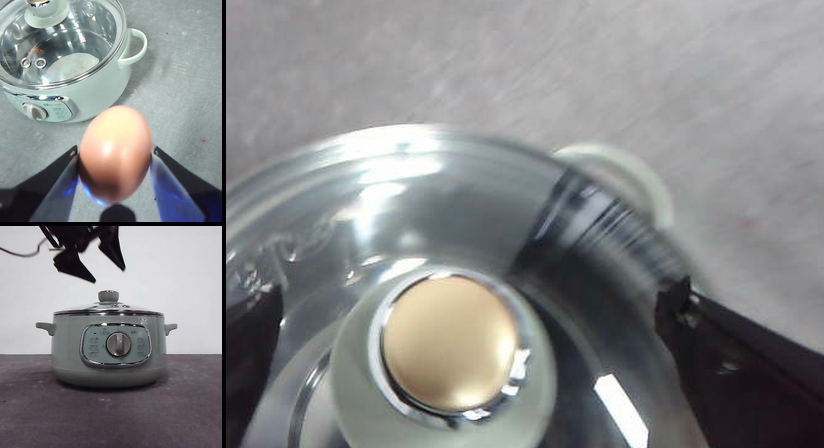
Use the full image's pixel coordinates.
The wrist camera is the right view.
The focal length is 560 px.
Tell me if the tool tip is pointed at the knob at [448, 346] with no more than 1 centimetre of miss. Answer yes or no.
no
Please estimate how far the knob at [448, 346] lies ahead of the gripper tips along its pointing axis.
approximately 1.9 centimetres
